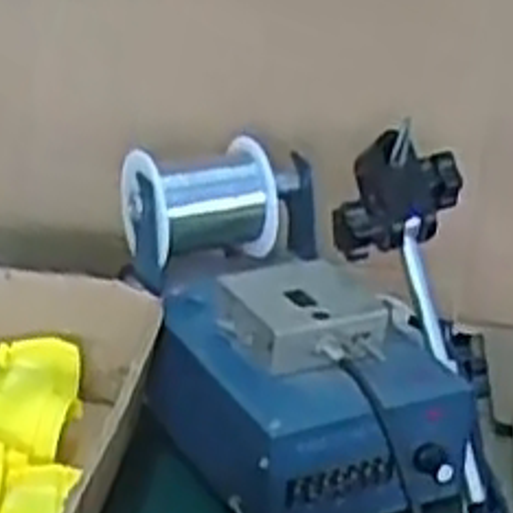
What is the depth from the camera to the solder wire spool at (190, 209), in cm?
70.1
